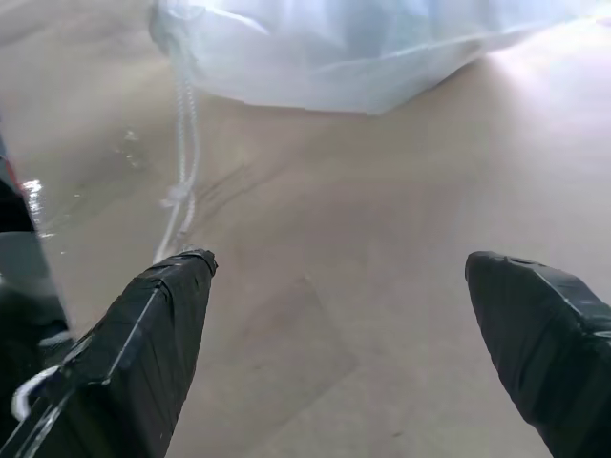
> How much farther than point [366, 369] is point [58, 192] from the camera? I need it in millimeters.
76 millimeters
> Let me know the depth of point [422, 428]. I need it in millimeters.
122 millimeters
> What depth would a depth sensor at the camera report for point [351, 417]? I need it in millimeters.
129 millimeters
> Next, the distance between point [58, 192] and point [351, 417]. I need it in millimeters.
195 millimeters
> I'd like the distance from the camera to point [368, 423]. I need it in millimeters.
128 millimeters
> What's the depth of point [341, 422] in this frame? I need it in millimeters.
129 millimeters
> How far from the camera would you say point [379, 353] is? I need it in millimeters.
141 millimeters
